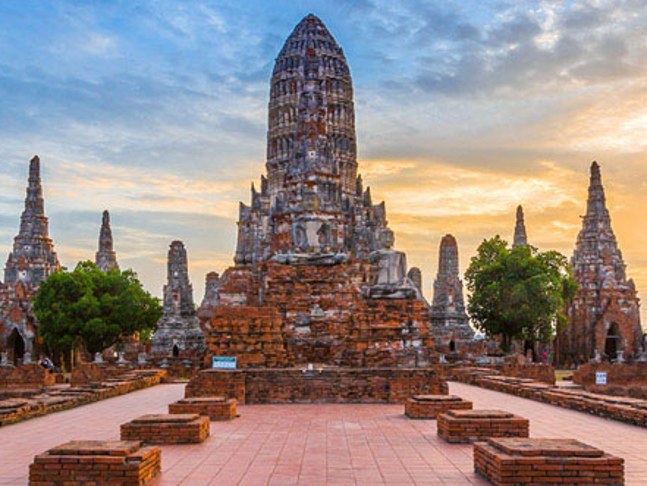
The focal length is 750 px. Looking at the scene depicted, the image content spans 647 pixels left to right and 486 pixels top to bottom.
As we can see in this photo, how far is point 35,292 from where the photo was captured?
42.1m

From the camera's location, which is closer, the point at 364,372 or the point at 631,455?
the point at 631,455

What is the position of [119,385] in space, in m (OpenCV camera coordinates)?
(-5.64, 4.03, 20.44)

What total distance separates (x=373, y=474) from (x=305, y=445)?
229cm

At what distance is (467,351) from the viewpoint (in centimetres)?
3756

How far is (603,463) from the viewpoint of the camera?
287 inches

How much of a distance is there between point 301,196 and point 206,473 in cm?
2046

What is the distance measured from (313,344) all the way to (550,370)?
11.0m

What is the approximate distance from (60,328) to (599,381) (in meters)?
27.0

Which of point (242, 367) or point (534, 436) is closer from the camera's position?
point (534, 436)

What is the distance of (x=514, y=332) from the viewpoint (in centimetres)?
4685

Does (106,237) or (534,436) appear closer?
(534,436)

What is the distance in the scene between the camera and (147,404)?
17.2 metres

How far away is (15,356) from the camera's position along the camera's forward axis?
139 ft

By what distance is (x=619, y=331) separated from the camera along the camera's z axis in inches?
1484

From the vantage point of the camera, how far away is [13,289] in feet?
143

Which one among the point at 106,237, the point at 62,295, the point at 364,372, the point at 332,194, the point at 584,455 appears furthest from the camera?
the point at 106,237

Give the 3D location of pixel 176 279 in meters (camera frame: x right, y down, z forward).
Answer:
(-8.51, 2.33, 43.45)

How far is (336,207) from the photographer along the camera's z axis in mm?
30127

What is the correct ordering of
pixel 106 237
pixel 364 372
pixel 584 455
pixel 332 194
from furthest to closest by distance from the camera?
pixel 106 237 > pixel 332 194 > pixel 364 372 > pixel 584 455

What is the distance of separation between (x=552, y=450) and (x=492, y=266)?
40.4 meters

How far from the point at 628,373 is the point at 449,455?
16978mm

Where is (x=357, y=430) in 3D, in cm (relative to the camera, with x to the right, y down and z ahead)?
(55, 306, 1177)
